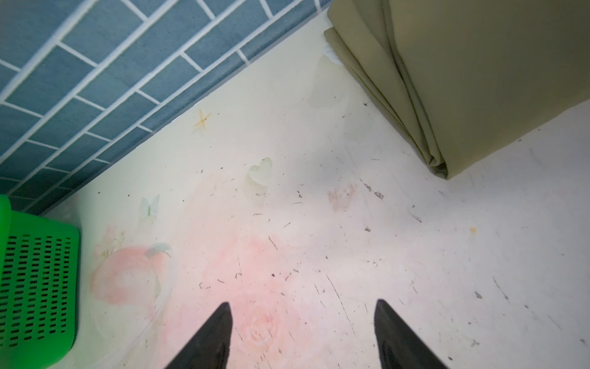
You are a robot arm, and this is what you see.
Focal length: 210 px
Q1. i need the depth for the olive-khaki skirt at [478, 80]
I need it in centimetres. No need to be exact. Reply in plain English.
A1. The camera is separated from the olive-khaki skirt at [478, 80] by 17 cm.

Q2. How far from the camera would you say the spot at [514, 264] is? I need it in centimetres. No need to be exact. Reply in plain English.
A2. The estimated depth of the spot at [514, 264] from the camera is 15 cm.

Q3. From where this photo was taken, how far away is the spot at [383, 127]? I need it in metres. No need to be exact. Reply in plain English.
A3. Seen from the camera, the spot at [383, 127] lies at a depth of 0.21 m.

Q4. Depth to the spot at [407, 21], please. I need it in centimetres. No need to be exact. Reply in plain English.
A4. The spot at [407, 21] has a depth from the camera of 20 cm.

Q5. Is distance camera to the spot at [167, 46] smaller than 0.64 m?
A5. Yep.

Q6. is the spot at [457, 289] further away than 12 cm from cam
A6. Yep.

